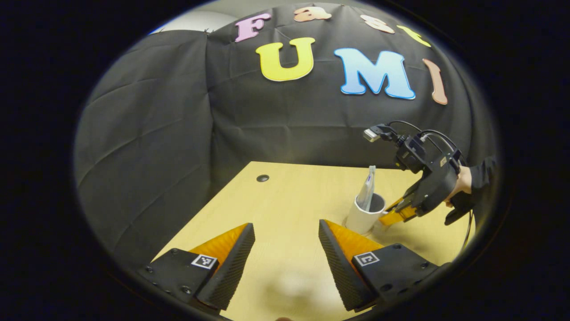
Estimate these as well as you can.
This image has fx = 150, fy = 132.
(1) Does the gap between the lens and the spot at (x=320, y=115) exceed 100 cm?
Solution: Nope
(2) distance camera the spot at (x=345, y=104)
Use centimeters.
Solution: 61.2
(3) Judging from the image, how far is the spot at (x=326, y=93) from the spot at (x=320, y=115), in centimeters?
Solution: 13.8
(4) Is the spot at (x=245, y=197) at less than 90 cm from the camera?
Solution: Yep
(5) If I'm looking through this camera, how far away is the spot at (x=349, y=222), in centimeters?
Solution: 34.5
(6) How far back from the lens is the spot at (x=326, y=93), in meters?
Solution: 0.622
